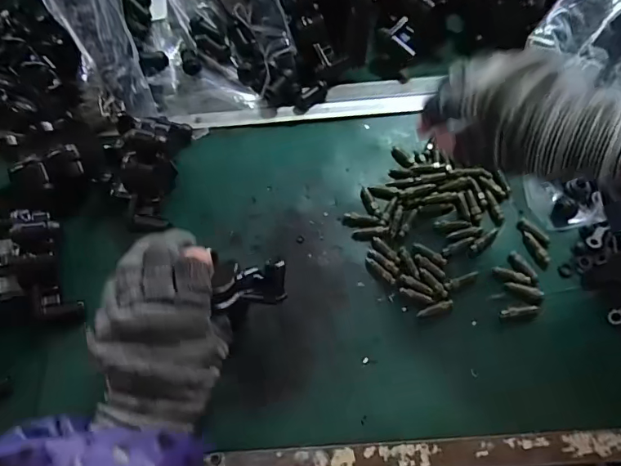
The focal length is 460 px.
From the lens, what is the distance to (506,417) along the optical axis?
323 mm

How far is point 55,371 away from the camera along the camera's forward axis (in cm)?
35.6

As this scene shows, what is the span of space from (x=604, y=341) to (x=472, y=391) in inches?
4.07

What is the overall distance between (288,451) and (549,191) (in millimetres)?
286

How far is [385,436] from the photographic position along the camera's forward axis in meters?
0.323

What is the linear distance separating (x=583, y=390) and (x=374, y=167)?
229mm

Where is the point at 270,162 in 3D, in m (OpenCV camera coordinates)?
(-0.036, -0.063, 0.411)

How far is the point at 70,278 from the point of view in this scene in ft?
1.218

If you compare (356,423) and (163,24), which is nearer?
(356,423)

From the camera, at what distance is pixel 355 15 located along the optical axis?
428 millimetres

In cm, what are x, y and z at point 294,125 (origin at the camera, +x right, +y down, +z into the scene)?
(-1.5, -9.8, 42.3)

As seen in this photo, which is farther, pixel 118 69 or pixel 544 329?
pixel 118 69

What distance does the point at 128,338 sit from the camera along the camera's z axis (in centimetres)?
25.7

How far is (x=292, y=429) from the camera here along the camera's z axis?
331 millimetres

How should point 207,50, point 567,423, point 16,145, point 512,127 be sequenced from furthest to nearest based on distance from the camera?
point 207,50 → point 16,145 → point 567,423 → point 512,127

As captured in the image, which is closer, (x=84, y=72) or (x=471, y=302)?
(x=471, y=302)

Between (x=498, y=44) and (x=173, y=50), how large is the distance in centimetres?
30.0

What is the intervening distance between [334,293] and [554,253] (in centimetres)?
17.6

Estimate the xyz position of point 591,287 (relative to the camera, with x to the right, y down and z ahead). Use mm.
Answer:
(212, 41, 349)

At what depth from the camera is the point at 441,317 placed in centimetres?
34.9

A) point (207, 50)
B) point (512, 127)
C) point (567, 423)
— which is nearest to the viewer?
point (512, 127)

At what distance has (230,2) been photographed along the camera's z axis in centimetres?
45.1

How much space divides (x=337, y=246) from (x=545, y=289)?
16.4 centimetres
